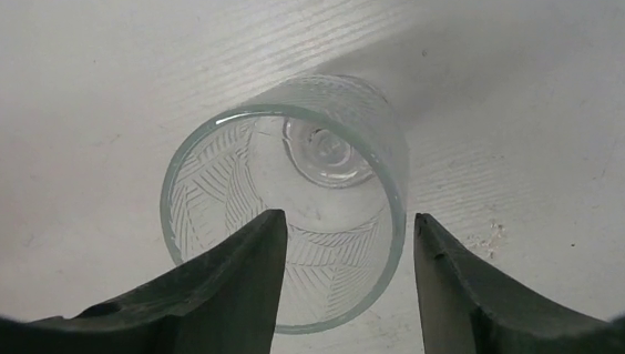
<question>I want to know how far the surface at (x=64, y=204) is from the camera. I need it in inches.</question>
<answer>11.0 inches</answer>
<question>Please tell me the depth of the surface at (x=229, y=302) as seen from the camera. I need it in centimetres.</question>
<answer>9.4 centimetres</answer>
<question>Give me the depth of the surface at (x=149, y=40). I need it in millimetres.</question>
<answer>240 millimetres</answer>
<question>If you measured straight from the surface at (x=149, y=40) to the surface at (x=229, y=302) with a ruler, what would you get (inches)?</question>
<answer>7.2 inches</answer>
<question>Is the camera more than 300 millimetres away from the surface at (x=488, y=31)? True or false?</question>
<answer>false</answer>
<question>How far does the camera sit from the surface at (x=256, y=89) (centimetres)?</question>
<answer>23.7 centimetres</answer>
